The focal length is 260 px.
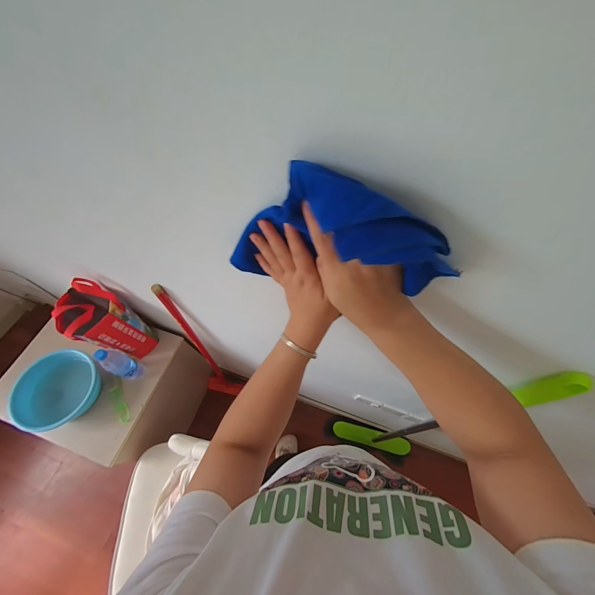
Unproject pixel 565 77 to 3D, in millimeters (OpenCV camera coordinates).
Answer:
(361, -297, 356)

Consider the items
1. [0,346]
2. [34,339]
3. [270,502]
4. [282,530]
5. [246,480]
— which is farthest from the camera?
[0,346]

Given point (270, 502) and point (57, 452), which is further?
point (57, 452)

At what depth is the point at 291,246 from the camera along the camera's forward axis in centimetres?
30.3

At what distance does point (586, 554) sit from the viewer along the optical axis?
0.200 m

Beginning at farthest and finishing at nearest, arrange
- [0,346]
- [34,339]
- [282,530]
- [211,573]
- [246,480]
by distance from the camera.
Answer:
[0,346], [34,339], [246,480], [282,530], [211,573]

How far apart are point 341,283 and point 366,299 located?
0.033m

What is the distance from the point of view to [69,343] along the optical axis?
45.71 inches

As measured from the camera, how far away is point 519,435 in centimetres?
27.3

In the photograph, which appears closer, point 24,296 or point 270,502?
point 270,502

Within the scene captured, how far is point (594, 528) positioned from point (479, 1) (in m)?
0.632

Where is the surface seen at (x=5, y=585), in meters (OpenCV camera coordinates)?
(-1.258, 1.240, 1.140)

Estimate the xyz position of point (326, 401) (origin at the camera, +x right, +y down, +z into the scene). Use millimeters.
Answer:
(121, 433, 1101)

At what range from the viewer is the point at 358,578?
199 millimetres

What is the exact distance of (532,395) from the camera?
0.403 metres

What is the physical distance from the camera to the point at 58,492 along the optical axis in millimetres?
1235

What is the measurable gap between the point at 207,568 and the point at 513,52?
2.287ft

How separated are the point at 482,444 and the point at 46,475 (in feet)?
5.893

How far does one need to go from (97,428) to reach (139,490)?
0.269 meters

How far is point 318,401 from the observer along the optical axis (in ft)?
3.628

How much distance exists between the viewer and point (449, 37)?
0.404 metres

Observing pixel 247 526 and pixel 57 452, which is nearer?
pixel 247 526

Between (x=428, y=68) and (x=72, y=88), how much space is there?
1.379m
